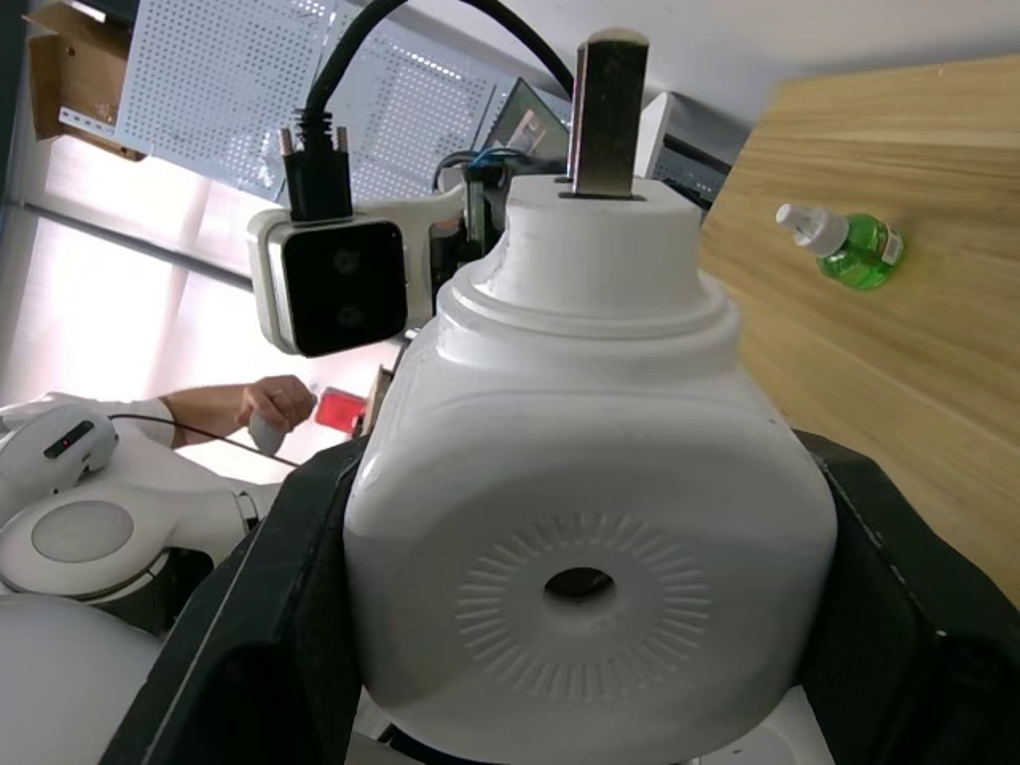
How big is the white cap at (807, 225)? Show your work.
Physical size ≈ 4.7 cm
Opposite edges: (777, 210), (843, 243)
Apparent size = √((843 − 777)² + (243 − 210)²) = 74 px
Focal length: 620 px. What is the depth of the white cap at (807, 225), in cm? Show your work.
Depth = focal length × physical size / apparent size = 620 × 4.7 / 74 = 39.4 cm
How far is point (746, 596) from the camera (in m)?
0.070
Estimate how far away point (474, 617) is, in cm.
7.2
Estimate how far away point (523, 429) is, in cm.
6.3
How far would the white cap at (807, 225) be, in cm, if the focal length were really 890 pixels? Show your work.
Depth = focal length × physical size / apparent size = 890 × 4.7 / 74 = 56.5 cm
